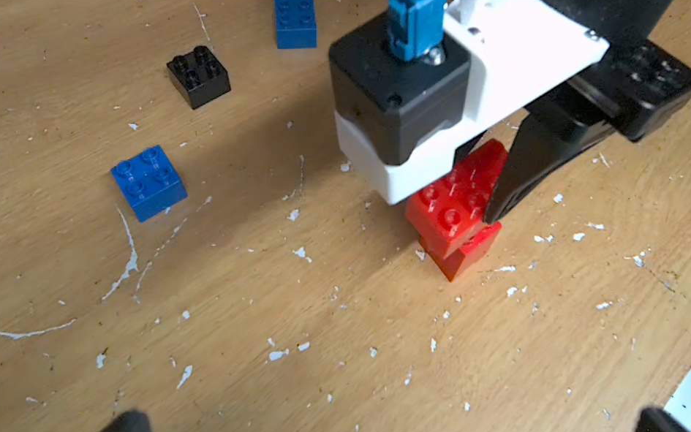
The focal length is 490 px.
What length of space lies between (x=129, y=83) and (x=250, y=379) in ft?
0.722

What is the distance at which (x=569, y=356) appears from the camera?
299mm

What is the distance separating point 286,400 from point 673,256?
10.69 inches

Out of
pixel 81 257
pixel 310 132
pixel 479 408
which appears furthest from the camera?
pixel 310 132

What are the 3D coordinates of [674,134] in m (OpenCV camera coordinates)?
(0.269, -0.062, 0.378)

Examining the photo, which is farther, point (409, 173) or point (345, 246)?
point (345, 246)

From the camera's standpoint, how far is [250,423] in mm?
274

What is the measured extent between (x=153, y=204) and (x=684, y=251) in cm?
35.7

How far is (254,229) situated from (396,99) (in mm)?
207

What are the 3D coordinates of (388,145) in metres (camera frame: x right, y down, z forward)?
(0.013, -0.019, 0.138)

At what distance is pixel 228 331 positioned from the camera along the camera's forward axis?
0.963 feet

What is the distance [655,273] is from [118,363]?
33.5cm

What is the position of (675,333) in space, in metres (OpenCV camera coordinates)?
(0.210, 0.069, 0.309)

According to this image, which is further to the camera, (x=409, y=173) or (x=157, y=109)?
(x=157, y=109)

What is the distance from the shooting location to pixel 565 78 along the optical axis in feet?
0.578

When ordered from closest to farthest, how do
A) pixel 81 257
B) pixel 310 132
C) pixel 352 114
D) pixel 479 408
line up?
1. pixel 352 114
2. pixel 479 408
3. pixel 81 257
4. pixel 310 132

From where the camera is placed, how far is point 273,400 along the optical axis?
0.917 ft

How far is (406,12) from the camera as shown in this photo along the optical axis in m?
0.121

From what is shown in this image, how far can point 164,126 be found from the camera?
13.81 inches

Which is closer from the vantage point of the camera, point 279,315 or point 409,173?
point 409,173

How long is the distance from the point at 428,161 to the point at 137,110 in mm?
271

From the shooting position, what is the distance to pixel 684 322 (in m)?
0.312

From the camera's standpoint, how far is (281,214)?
326 millimetres
